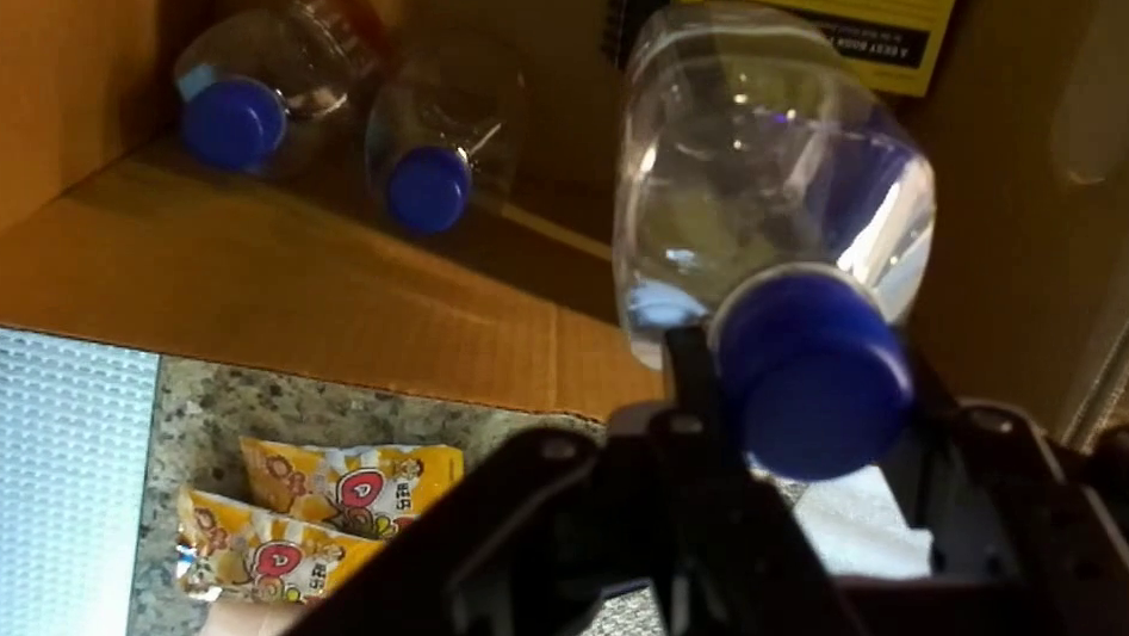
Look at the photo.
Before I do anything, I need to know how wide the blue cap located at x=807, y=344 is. 3 centimeters
